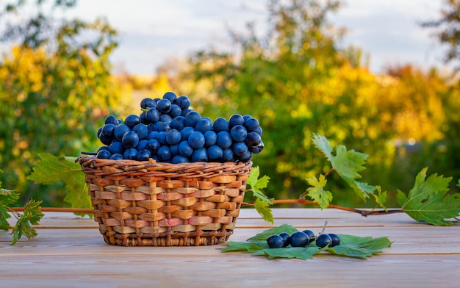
camera to the wicker basket distance pls
37.3 inches
From the camera's viewpoint, is the grape stem near (x=335, y=206) closer in than the woven basket rim?
No
Less than 20 inches between the lens and the small grape pile near (x=178, y=134)?
No
How far apart, point to point, are the woven basket rim near (x=162, y=167) and point (x=199, y=177)?
1.6 inches
i need the depth for point (x=199, y=177)
37.1 inches
what is distance of the green grape leaf near (x=310, y=249) to the camera
36.7 inches
I want to know how far point (x=128, y=246) is from the camera.
38.1 inches
Determine whether point (x=168, y=206) is located at a distance greater than 60 inches from the camera.
No
